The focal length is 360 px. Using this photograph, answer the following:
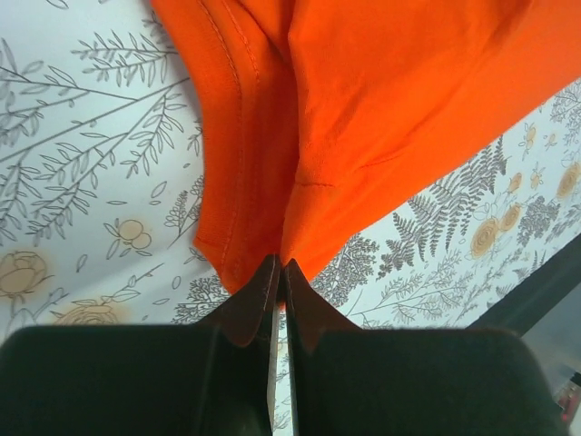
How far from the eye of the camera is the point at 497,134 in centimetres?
24.8

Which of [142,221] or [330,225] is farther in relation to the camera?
[330,225]

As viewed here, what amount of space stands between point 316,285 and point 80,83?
0.559ft

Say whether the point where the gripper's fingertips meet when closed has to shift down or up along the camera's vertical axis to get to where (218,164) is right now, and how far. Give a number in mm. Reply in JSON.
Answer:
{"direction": "up", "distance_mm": 44}

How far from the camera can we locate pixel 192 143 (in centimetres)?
15.8

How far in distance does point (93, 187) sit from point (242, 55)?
8.3cm

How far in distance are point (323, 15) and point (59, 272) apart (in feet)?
0.522

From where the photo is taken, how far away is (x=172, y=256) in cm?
17.4

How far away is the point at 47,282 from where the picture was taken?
148 mm

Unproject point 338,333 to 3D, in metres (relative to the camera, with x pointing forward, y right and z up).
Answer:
(0.033, 0.005, -0.010)

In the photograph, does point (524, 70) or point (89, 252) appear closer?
point (89, 252)

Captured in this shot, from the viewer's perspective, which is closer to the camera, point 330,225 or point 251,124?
point 251,124

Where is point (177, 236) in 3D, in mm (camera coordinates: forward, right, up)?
(171, -51, -7)

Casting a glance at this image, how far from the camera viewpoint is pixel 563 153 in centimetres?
35.4

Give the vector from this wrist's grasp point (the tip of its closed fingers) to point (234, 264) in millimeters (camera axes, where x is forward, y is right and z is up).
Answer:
(28, -23, -4)

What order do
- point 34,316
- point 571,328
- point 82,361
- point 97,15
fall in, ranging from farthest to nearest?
point 571,328, point 34,316, point 97,15, point 82,361

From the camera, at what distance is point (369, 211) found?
0.208 meters

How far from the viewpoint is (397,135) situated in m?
0.187

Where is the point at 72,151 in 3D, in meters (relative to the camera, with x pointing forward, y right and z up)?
(0.135, -0.081, 0.027)

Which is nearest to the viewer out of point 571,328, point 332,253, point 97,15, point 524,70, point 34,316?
point 97,15

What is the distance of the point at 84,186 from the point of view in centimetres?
14.2

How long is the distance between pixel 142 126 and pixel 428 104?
0.481 feet

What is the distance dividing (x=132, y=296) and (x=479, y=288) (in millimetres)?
342

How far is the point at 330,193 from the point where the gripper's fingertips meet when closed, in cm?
4.0

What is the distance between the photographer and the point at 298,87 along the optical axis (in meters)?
0.156

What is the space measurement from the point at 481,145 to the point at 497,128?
0.016 m

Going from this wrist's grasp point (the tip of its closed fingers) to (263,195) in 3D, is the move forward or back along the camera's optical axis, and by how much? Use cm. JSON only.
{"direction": "forward", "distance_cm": 2.5}
